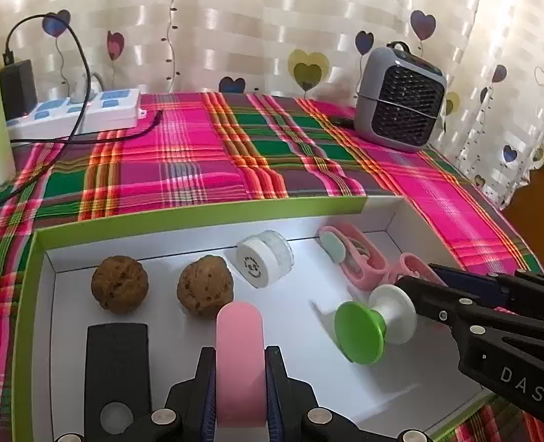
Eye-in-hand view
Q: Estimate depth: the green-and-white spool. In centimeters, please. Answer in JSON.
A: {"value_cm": 13.1}
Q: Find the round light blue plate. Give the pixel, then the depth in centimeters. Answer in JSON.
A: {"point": null, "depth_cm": null}
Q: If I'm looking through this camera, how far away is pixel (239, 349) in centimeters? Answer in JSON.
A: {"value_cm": 10.2}
